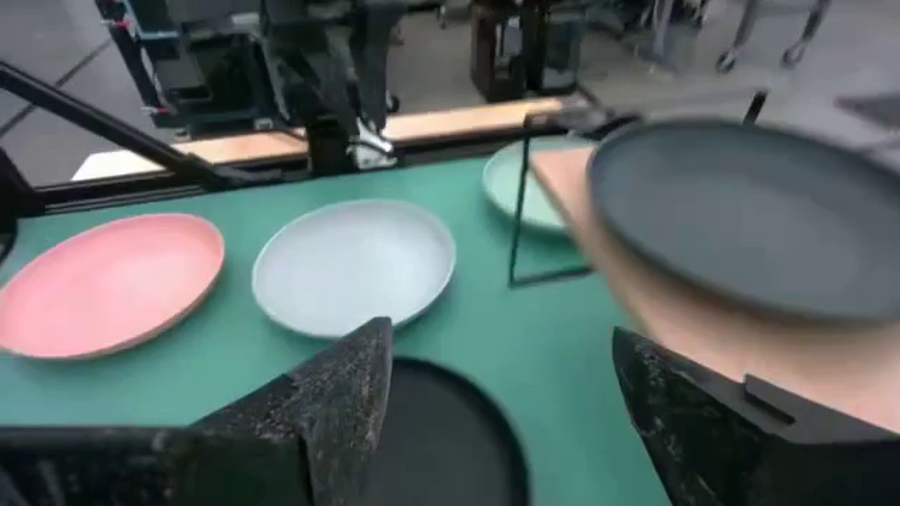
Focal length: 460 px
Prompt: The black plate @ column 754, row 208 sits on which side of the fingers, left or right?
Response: right

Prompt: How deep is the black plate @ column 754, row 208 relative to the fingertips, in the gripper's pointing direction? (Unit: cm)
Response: 18.5

